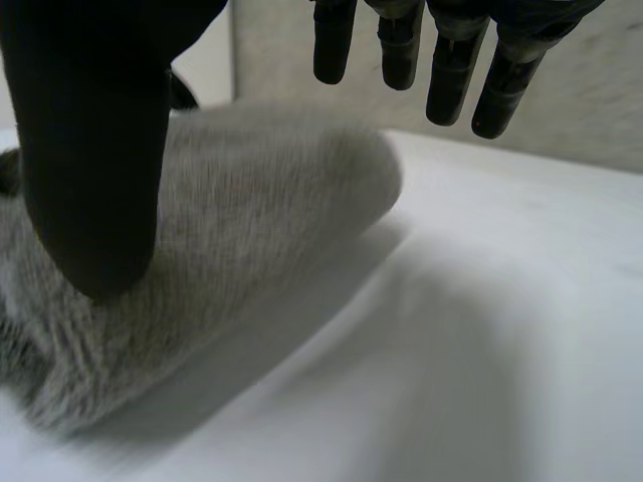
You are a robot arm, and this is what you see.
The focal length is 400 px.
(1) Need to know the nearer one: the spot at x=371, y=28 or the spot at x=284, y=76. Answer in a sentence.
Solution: Pretty sure it's the spot at x=371, y=28.
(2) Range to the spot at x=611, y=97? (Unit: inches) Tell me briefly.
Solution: Around 19.7 inches.
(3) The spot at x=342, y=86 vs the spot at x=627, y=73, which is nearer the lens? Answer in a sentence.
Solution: The spot at x=627, y=73 is the nearer one.
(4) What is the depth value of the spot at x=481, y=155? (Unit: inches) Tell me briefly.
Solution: About 21.5 inches from the camera.
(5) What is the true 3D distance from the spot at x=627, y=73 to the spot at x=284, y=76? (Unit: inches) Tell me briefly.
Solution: approx 22.5 inches
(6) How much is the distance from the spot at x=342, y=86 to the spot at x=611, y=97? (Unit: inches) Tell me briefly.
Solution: ~16.5 inches
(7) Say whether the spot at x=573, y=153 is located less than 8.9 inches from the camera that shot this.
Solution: no
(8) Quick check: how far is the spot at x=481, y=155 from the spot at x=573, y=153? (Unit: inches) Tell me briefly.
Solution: Best guess: 5.0 inches.
